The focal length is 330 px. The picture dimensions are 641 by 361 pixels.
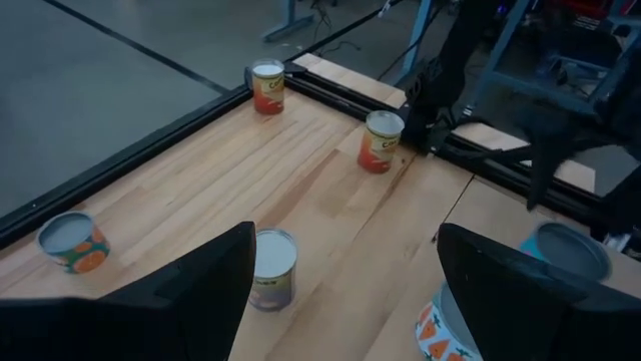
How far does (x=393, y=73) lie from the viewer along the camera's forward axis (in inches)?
110.23

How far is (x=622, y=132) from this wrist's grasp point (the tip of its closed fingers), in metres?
0.263

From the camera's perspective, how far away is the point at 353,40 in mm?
3183

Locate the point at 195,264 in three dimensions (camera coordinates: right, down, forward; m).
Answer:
(-0.028, 0.018, 0.072)

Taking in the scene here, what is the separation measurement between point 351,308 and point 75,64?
3.094 m

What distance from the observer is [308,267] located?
483 mm

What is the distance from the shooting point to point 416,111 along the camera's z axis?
2.149 ft

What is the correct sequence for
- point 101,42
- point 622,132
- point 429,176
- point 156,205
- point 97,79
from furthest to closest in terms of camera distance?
point 101,42, point 97,79, point 429,176, point 156,205, point 622,132

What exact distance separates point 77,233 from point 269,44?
2.940m

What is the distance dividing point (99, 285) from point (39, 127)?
2.215m

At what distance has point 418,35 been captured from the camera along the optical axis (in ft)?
8.311

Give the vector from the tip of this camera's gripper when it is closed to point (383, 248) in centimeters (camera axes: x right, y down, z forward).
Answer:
(8.6, 8.4, 40.9)

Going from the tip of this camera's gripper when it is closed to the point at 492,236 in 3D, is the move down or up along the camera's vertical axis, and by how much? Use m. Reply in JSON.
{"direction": "down", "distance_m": 0.041}

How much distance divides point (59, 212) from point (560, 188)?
88.7 cm

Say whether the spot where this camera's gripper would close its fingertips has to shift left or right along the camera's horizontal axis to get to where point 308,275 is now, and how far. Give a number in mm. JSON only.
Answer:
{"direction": "left", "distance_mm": 30}

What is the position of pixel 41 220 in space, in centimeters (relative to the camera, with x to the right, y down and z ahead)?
(-42.4, 5.5, 48.4)

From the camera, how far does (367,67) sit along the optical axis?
2824 millimetres

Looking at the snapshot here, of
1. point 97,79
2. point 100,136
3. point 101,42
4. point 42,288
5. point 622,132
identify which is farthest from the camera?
point 101,42

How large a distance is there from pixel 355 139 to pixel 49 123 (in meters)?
2.271

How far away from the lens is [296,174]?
0.611 m

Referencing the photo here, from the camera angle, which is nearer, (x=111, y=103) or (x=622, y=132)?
(x=622, y=132)

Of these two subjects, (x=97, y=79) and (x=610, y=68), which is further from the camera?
(x=97, y=79)

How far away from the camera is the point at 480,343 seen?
85 mm

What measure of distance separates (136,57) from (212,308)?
10.591 feet

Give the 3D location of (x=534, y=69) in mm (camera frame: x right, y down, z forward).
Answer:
(1481, -796, 2247)

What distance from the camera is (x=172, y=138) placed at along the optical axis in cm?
62.8
